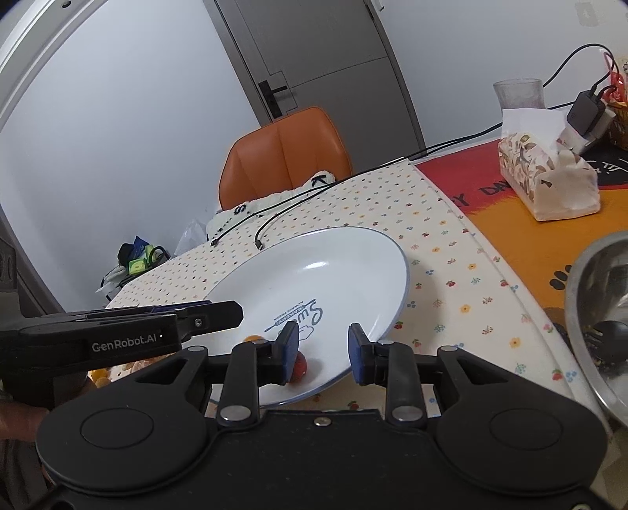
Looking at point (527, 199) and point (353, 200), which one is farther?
point (353, 200)

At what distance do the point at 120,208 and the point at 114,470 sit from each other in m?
2.260

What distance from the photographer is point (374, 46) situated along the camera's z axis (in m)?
1.356

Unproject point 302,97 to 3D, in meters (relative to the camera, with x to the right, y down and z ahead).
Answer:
(-0.116, -0.932, 1.499)

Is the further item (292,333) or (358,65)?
(358,65)

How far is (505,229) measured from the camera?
25.7 cm

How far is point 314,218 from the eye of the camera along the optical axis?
1.495ft

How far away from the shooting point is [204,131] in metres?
1.558

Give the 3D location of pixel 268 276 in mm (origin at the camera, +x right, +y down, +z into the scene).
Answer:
(-59, 19, 316)

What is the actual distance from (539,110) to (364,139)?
152.1 centimetres

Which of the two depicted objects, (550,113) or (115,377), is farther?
(115,377)

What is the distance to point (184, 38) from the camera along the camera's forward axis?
4.057 feet

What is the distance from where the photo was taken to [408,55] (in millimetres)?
1218

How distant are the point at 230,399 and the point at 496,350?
167mm

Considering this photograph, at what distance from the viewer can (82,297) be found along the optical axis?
2083mm

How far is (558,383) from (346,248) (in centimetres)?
22.1

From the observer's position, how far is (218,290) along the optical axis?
0.985 ft

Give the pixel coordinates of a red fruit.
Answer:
(300, 363)
